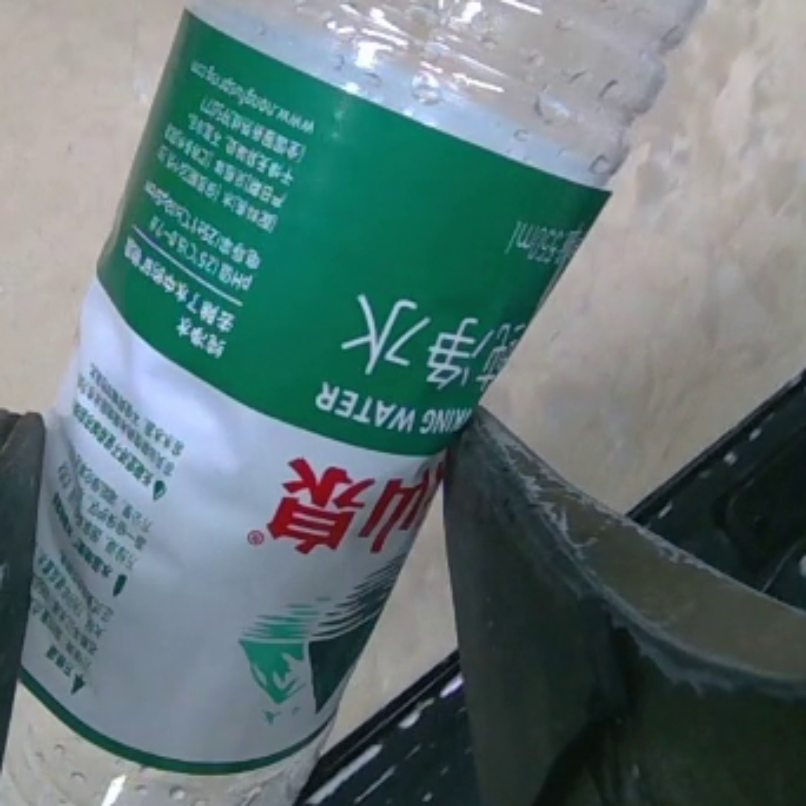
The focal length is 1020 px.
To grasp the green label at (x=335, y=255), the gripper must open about 51mm.
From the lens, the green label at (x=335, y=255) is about 110mm away.
